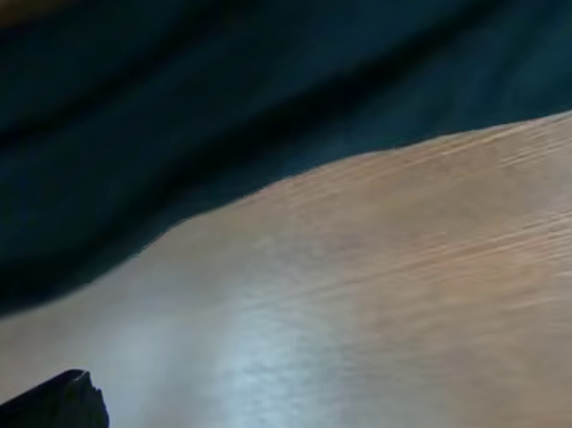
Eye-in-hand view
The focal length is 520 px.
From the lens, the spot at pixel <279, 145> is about 21.9 centimetres away.
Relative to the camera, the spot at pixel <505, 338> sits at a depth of 22.6 centimetres.
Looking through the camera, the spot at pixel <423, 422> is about 26.6 centimetres away.
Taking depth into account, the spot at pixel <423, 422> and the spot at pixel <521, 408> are 5.1 centimetres apart.
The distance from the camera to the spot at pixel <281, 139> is 21.8 centimetres.
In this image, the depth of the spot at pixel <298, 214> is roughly 23.2 centimetres.
